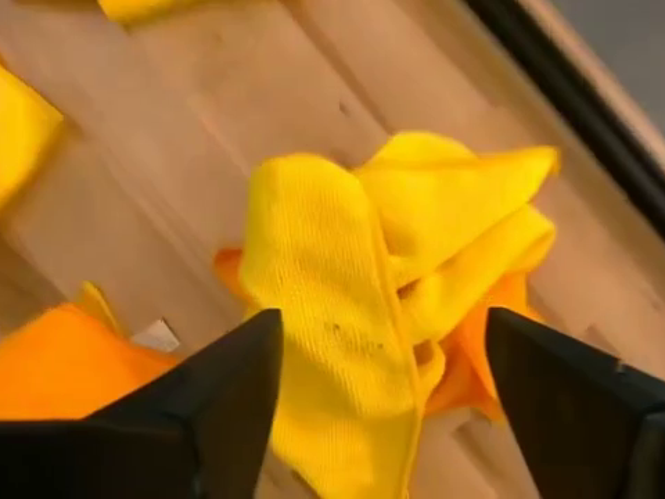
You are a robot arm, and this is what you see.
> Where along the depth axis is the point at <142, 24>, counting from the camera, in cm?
29.3 cm
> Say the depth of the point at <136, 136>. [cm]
28.8 cm
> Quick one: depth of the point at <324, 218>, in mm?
198 mm
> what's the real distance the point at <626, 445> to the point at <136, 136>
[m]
0.299 m
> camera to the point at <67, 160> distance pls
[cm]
28.8 cm
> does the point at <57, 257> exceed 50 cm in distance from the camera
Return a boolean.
false
